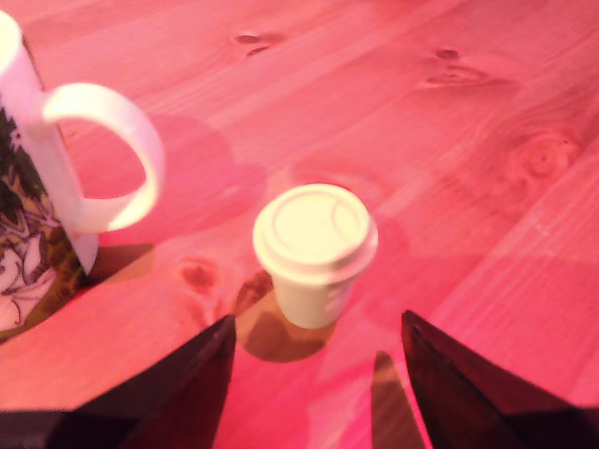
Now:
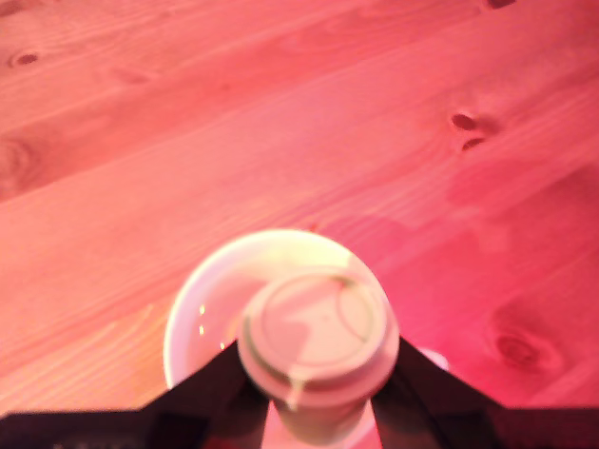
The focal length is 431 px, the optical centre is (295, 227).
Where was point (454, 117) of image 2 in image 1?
[236, 38]
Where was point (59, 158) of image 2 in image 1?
out of view
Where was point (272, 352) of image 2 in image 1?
moved
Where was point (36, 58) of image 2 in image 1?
out of view
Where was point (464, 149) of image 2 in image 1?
[248, 56]
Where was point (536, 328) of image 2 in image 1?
[341, 170]
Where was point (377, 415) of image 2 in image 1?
on the gripper
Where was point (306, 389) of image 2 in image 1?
moved
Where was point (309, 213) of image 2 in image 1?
[72, 123]
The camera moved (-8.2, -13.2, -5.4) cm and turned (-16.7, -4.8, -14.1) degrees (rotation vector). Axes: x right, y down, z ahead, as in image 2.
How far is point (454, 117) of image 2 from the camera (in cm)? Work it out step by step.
In image 1: (236, 38)
Lens distortion: small
Without the rotation = (236, 38) rotated by (16.7, 4.8, 14.1) degrees = (339, -144)
Parallax in y = -144 - 117 = -261 px
Pixels from centre = -144 - 227 = -371 px
Depth = (focal length * move down - pixels from centre * move ahead) / parallax = (431 * (-13.2) - (-371) * (-5.4)) / (-261) = (-5689.2 - 2003.4) / (-261) = -7692.6 / (-261) = 29.5 cm
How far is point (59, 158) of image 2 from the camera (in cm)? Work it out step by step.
In image 1: out of view, so can't triangulate
Estimated depth: about 26.1 cm
